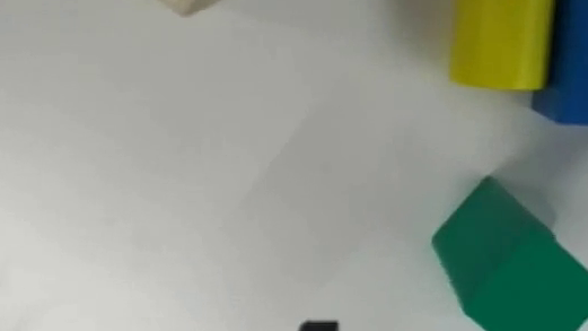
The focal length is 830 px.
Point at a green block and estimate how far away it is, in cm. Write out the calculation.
Location: (531, 294)
Edges: (471, 317), (551, 233)
Apparent span = √((551 - 471)² + (317 - 233)²) = 116 px
True span ≈ 3.0 cm
Depth = focal length · true span / apparent span = 830 · 3.0 / 116 = 21.5 cm
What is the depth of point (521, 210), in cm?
23.4
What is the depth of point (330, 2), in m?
0.25
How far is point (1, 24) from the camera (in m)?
0.24
